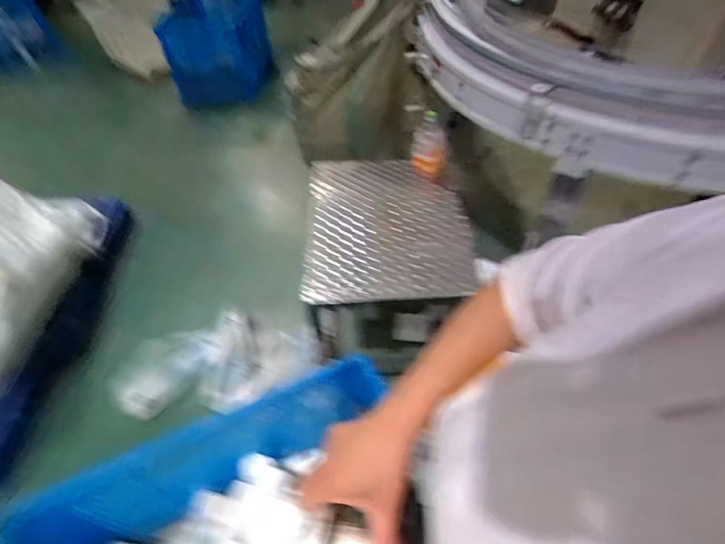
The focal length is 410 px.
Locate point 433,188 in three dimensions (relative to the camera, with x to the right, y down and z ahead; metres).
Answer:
(0.260, -0.305, 1.501)

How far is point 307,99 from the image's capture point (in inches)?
75.56

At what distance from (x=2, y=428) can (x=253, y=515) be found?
918 mm

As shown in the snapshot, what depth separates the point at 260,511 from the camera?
3.436ft

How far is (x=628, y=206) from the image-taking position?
1.19m

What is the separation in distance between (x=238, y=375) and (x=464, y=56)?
1312 millimetres

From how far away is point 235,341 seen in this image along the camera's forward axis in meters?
1.57

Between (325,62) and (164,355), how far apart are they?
131.2 centimetres

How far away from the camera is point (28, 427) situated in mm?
1349

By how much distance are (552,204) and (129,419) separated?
5.243 feet

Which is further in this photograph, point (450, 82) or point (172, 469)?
point (450, 82)

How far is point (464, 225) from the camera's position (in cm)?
134.7

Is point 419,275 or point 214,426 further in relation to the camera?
point 419,275

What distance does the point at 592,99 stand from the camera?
1.10m

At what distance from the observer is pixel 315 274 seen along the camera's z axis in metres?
1.20

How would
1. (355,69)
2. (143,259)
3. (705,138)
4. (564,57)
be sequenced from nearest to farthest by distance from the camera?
(705,138)
(564,57)
(355,69)
(143,259)

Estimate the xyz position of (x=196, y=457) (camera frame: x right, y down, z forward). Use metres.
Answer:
(-0.410, 0.460, 1.018)

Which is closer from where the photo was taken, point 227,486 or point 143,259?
point 227,486

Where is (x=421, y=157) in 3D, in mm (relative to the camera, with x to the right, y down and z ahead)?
(218, -423, 1515)

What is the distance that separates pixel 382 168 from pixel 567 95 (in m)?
0.66

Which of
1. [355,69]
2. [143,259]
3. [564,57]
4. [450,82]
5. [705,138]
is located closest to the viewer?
[705,138]

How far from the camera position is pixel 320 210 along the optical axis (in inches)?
55.61

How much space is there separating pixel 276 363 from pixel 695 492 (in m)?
1.45
